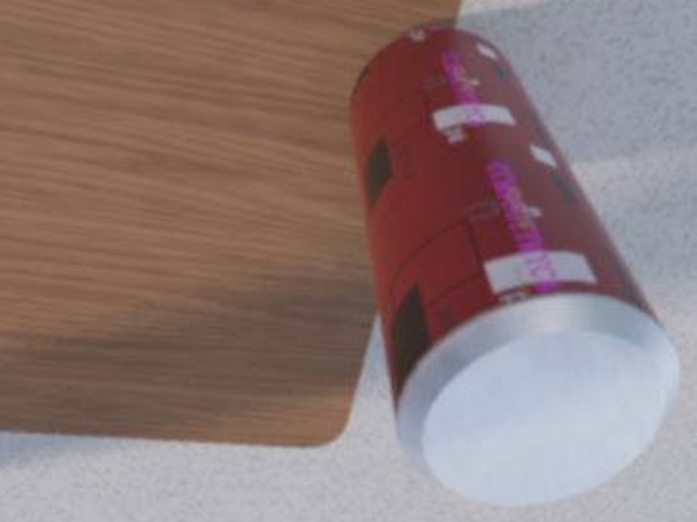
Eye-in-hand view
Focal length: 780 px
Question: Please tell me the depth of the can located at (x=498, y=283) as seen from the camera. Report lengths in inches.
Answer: 5.1 inches.

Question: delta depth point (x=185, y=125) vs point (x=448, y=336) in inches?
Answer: Depth difference is 4.6 inches.

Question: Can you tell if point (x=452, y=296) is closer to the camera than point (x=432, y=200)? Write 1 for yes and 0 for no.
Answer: 1

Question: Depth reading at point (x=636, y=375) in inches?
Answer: I'd estimate 5.1 inches.

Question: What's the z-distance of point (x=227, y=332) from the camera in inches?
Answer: 11.5 inches or so.

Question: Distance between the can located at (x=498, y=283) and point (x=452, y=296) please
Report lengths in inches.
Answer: About 0.3 inches.

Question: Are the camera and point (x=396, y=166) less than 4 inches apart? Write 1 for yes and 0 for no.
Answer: 0

